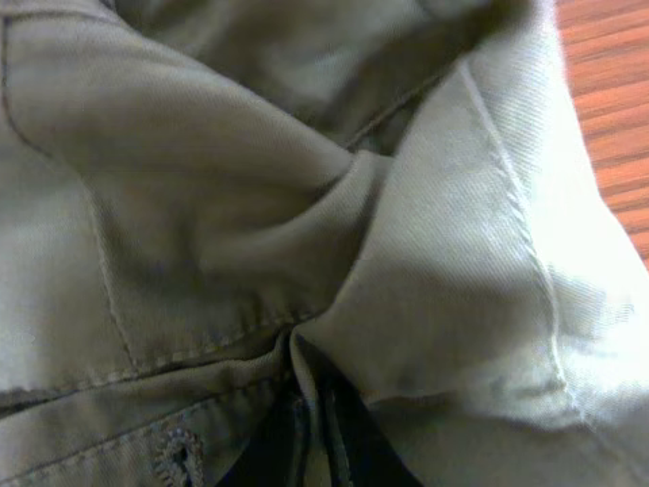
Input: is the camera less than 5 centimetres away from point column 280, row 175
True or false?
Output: false
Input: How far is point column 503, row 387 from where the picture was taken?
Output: around 9.5 centimetres
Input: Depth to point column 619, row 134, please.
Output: around 10.9 centimetres
